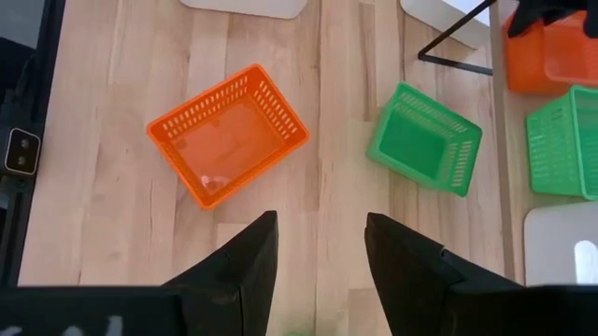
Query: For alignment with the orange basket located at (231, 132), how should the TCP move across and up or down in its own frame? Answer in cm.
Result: Left by 9.9cm; down by 3.7cm.
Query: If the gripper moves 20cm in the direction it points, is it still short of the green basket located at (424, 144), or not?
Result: Yes.
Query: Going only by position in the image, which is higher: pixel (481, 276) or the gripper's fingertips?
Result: The gripper's fingertips.
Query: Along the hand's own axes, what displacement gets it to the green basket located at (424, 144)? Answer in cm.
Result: Right by 18.9cm; down by 7.4cm; forward by 36.8cm.
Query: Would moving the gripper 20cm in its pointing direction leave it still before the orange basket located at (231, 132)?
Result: Yes.
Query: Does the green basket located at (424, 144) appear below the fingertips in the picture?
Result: No.
